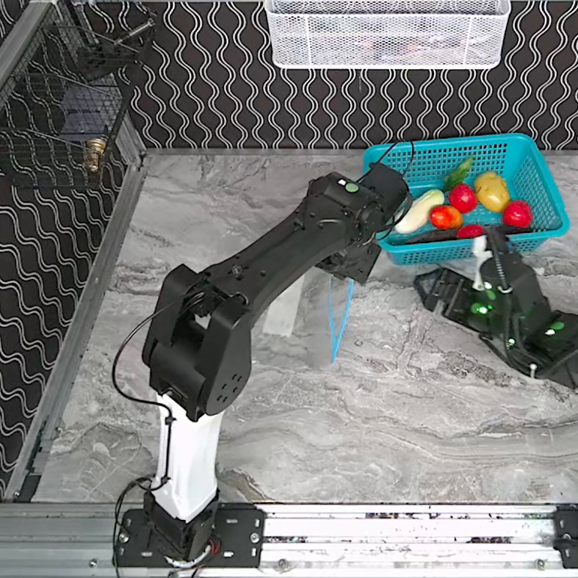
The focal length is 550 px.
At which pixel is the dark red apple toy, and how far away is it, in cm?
(463, 199), 107.8 cm
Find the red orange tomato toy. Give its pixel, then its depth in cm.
(443, 217), 104.5 cm
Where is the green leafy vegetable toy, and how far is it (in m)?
(457, 178), 1.116 m
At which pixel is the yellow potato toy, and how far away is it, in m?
(490, 191), 1.103 m
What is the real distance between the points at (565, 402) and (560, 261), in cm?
27.8
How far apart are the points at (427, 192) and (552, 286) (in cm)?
29.7
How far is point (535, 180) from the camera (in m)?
1.077
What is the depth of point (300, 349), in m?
0.941
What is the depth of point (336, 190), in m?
0.650
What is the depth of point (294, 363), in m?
0.923
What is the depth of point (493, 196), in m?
1.095
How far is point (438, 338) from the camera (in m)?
0.954
